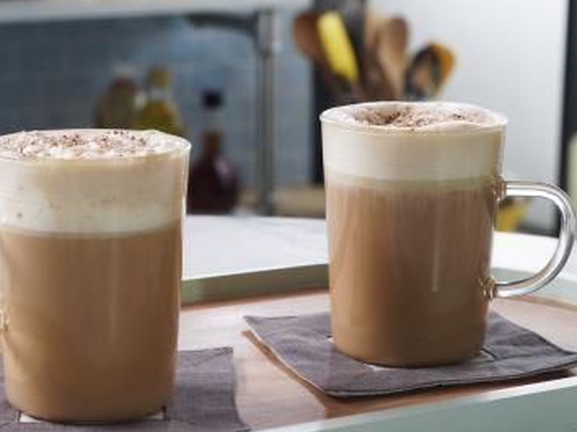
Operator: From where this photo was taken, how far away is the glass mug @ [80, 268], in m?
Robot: ~0.932 m
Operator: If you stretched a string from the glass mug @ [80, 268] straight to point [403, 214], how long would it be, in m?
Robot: ~0.147 m
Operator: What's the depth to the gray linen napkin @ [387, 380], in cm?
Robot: ~98.1 cm
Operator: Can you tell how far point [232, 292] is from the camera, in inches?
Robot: ~43.3 in
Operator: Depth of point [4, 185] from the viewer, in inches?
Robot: ~36.7 in
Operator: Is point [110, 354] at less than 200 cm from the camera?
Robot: Yep
